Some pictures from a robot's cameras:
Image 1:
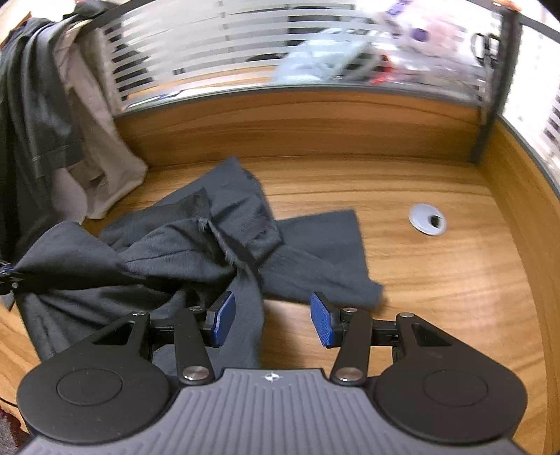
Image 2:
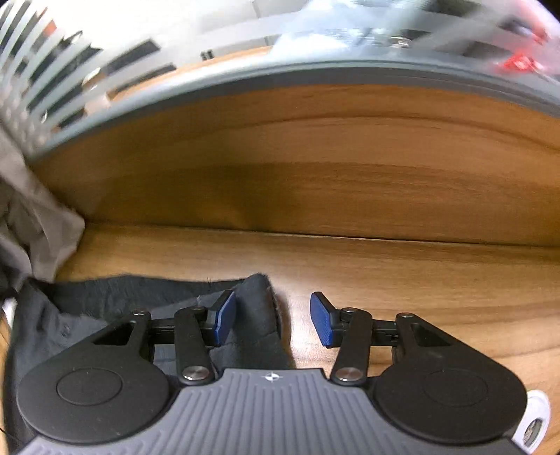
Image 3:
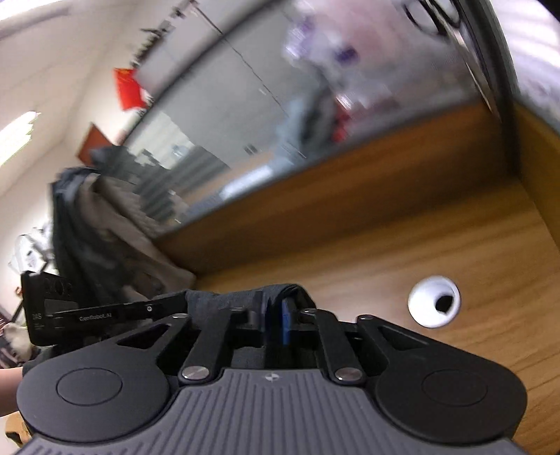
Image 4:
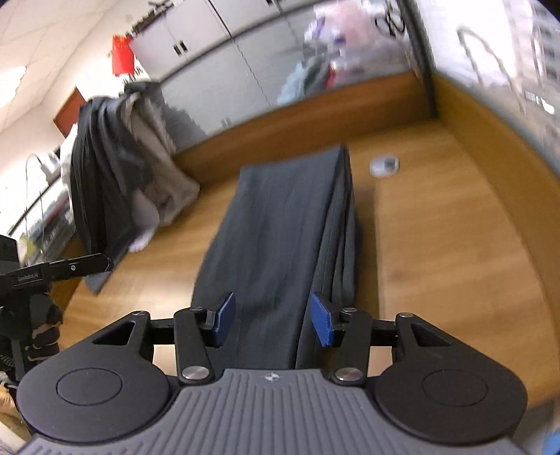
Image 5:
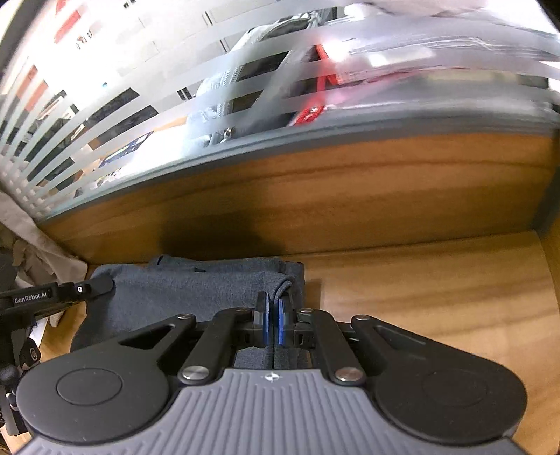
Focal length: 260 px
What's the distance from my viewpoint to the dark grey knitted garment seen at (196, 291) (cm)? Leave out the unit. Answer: 19.7
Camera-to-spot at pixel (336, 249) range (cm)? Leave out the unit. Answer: 25.1
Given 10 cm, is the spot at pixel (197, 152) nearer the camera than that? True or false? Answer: False
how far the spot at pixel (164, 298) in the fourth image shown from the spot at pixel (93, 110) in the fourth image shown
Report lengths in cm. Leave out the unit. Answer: 56.9
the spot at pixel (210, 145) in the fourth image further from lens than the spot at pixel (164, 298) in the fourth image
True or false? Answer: True
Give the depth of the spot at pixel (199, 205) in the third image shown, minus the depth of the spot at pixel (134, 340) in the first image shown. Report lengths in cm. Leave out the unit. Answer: 40.2
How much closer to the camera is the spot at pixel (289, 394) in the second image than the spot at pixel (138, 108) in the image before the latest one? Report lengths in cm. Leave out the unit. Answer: 53.1
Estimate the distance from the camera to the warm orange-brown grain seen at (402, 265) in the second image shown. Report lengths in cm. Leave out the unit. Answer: 17.9
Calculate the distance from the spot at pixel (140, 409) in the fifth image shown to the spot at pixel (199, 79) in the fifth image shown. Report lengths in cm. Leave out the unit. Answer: 21.4
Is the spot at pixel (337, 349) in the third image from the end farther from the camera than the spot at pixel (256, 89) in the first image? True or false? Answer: False
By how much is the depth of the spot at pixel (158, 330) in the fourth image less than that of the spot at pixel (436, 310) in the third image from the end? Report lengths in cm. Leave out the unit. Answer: 14.7
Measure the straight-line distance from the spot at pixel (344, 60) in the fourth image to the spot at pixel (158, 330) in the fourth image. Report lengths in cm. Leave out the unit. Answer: 67.7
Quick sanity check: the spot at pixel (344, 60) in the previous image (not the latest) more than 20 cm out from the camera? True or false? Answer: True
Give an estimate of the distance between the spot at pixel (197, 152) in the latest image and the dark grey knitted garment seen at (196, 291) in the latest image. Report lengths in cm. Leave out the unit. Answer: 11.1
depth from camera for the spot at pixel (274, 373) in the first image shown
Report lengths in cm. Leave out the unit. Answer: 5.7
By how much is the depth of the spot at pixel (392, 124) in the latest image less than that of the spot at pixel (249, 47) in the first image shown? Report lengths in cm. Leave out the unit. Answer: 18.7
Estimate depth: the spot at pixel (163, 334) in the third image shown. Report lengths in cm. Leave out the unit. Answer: 7.1
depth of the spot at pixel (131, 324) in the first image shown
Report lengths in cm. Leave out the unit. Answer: 7.8
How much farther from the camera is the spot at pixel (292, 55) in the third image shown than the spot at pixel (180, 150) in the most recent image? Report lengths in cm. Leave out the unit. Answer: 10.0
